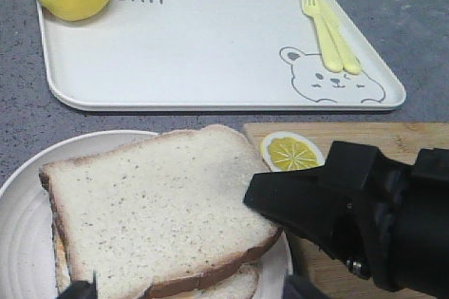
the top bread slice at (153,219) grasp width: 11.2 cm.
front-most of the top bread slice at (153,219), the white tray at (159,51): The top bread slice.
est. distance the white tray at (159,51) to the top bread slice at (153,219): 25.1 cm.
